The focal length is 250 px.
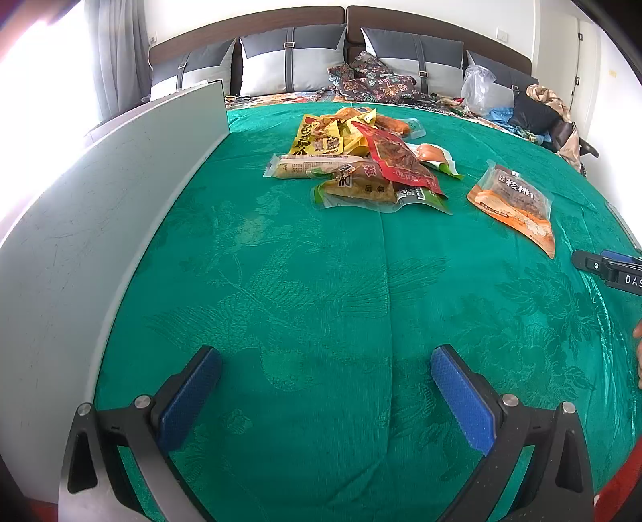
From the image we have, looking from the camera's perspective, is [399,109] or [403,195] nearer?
[403,195]

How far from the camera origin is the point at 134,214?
0.151 m

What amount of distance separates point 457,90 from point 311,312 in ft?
4.804

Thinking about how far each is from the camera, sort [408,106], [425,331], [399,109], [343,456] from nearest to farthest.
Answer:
[343,456] → [425,331] → [399,109] → [408,106]

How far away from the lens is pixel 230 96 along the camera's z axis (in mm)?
936

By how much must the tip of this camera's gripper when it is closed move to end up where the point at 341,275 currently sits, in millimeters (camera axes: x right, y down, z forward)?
(11, -35, 17)

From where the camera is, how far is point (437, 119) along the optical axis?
43.0 centimetres

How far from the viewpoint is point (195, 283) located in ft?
0.480

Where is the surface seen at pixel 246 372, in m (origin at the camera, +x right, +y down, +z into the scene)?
(-0.038, 0.047, 0.111)

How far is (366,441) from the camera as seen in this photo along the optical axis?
89 mm

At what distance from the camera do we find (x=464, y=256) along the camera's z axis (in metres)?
0.158

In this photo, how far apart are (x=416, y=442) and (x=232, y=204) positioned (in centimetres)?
21.7

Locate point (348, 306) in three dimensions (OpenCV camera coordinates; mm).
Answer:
(13, 17, 134)

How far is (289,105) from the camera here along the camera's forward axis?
0.472 m

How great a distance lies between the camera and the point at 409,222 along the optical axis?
0.592 ft

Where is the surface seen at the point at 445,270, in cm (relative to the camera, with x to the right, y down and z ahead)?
(8.0, -0.4, 14.9)

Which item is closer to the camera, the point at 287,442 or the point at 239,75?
the point at 287,442

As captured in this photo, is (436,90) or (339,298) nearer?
(339,298)

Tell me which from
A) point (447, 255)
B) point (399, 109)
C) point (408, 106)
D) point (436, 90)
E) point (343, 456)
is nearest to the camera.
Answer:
point (343, 456)

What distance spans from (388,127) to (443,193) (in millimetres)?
172

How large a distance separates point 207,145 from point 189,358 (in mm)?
290

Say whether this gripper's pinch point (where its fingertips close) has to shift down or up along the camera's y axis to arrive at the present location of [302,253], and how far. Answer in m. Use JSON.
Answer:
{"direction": "up", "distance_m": 0.049}

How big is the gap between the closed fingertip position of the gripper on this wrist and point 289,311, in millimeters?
24

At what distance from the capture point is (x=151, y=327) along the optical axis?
125 mm

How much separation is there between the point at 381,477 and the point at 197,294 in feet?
0.469

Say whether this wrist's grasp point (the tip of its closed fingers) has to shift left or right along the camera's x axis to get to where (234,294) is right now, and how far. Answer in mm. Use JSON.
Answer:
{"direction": "left", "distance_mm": 53}

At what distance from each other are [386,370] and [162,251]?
181 millimetres
